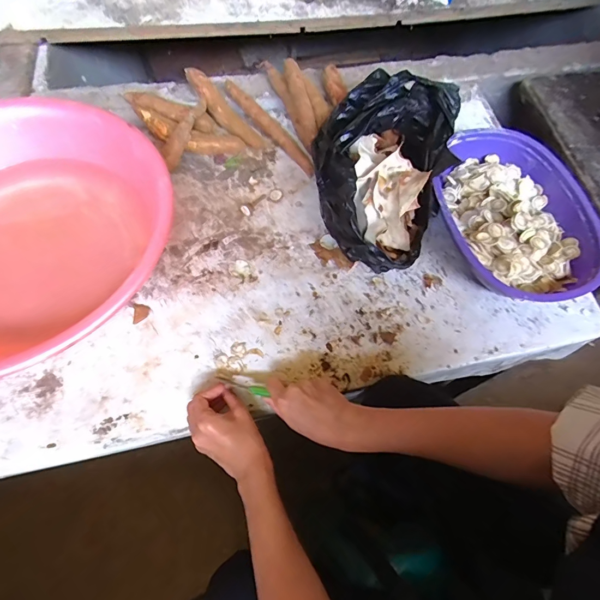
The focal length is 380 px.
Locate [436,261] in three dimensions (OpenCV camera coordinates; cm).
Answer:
(21.4, -6.1, 59.0)

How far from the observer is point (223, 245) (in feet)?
1.960

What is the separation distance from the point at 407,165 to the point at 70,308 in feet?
1.836

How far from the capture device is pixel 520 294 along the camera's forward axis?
0.497 metres

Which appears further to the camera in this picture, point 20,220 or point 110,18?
point 110,18

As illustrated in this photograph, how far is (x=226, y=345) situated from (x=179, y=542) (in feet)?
2.489

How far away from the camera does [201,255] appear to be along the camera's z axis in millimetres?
589

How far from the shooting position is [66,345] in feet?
1.334

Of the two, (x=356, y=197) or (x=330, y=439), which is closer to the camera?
(x=330, y=439)

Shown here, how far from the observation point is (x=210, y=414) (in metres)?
0.436

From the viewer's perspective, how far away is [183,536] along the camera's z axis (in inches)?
38.80

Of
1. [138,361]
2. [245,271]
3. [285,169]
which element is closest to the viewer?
[138,361]

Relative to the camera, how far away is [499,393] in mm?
1124

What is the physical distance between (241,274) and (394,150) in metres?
0.305

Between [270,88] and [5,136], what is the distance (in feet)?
1.467

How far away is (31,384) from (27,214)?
0.266 meters

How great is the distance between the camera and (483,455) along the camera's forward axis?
13.29 inches

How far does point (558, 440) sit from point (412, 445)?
0.125 m

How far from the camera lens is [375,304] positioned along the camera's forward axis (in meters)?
0.557

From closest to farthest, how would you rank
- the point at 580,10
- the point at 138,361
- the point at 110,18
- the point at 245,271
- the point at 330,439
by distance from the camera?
1. the point at 330,439
2. the point at 138,361
3. the point at 245,271
4. the point at 110,18
5. the point at 580,10

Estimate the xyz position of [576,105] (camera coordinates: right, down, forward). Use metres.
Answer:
(0.519, -0.367, 0.709)

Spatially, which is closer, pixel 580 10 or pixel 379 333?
pixel 379 333

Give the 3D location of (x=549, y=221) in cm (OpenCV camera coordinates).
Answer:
(37.1, -11.7, 56.2)
